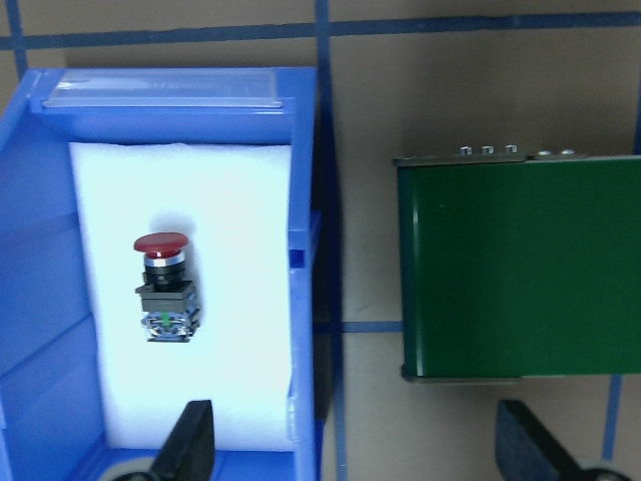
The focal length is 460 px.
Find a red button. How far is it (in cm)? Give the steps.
Position in the image: (161, 245)
Opposite edges: (133, 245), (185, 245)
Apparent size = 185 - 133 = 52 px
Physical size ≈ 3.6 cm
Depth = focal length × physical size / apparent size = 460 × 3.6 / 52 = 31.8 cm
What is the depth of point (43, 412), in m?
0.320
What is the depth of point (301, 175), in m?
0.259
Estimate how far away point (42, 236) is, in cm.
31.9
